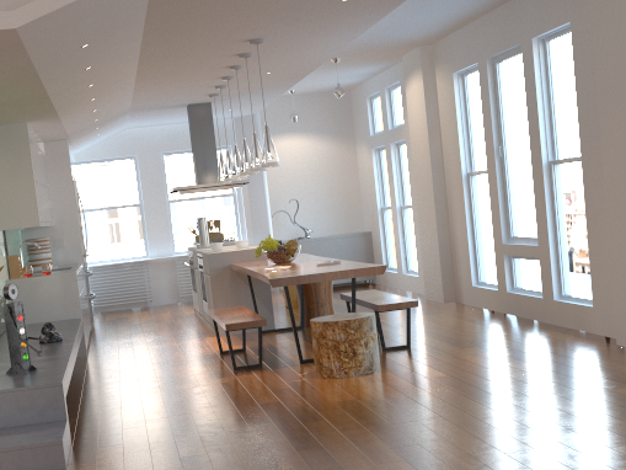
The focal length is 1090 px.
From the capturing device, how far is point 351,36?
9.05 meters

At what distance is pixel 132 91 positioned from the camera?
433 inches

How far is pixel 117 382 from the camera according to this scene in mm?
8433

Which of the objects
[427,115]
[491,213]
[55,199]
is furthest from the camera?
[55,199]

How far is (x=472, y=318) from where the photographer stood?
33.3ft

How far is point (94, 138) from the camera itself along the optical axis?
14263mm

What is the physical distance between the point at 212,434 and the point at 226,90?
257 inches

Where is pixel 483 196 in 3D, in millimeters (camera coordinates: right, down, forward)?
(1653, -368, 10734)

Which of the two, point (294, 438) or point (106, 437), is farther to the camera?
point (106, 437)

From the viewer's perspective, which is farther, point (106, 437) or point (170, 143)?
point (170, 143)

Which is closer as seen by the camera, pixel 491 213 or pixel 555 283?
pixel 555 283

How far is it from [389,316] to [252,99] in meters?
3.65

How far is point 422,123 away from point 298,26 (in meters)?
3.81

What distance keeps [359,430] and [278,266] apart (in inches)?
134

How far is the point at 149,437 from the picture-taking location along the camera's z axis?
613cm

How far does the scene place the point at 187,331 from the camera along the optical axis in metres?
11.6

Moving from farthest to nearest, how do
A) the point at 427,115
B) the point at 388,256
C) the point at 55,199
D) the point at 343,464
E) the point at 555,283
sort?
the point at 388,256 → the point at 55,199 → the point at 427,115 → the point at 555,283 → the point at 343,464

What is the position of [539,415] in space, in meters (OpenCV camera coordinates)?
(1.18, 0.94, 5.69)

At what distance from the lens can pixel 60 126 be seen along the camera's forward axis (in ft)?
36.2

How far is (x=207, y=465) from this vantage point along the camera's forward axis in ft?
17.4

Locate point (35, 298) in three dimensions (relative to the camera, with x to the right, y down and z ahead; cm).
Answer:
(-265, 60, 1029)

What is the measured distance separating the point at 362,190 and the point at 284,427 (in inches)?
377

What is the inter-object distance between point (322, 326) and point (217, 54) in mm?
2824
